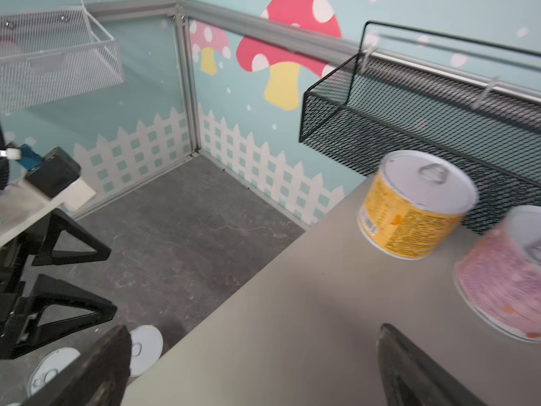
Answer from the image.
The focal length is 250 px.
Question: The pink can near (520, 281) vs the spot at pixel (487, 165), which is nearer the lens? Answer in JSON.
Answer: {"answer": "pink can near (520, 281)"}

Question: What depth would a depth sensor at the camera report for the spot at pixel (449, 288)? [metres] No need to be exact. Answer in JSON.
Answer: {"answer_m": 0.23}

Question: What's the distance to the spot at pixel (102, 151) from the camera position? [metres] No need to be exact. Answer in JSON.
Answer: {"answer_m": 0.69}

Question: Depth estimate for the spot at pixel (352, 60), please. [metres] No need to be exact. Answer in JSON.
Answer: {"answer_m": 0.41}

